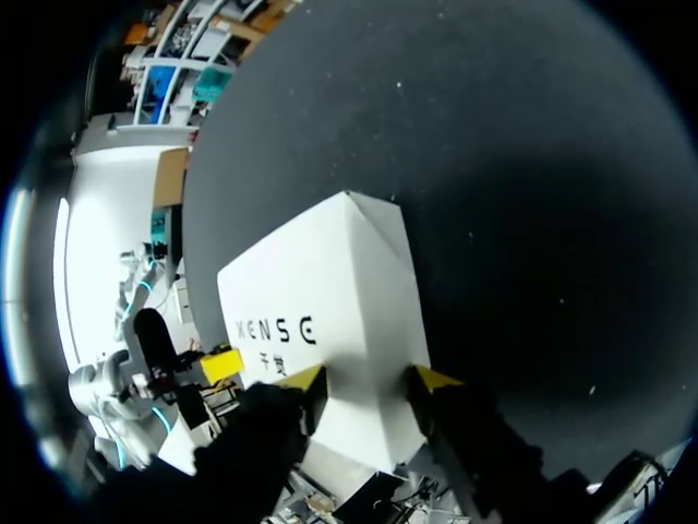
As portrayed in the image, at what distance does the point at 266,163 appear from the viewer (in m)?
0.202

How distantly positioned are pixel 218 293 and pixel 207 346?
277 mm

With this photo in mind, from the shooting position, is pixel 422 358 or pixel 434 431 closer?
pixel 434 431

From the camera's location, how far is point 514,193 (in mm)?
85

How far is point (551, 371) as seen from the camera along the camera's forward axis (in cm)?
8.0

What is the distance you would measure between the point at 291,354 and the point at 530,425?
0.149 meters

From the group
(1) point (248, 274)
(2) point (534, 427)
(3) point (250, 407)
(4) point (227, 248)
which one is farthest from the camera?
(4) point (227, 248)

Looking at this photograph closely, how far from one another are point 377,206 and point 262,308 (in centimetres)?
9.8

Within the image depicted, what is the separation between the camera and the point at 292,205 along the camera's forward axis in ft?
0.590

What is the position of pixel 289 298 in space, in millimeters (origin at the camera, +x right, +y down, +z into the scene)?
(-40, 10, 117)

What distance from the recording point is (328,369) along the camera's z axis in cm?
10.5

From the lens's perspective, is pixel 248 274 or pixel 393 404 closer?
pixel 393 404

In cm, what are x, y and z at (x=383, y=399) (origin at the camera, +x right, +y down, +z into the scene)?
(0.8, 5.3, 9.2)

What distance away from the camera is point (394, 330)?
0.099m

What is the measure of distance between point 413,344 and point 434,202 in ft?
0.240

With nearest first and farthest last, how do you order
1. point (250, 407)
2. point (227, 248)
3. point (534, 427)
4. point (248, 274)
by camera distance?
point (250, 407) → point (534, 427) → point (248, 274) → point (227, 248)

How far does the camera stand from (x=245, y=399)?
6.8cm

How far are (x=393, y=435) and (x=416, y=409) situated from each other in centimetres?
2.0

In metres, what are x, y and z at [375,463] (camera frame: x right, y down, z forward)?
(0.006, 0.101, 0.096)

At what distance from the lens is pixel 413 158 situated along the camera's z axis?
0.368 feet

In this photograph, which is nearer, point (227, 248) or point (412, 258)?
point (412, 258)

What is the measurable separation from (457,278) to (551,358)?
6.7 cm

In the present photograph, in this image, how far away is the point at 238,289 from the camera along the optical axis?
167 mm
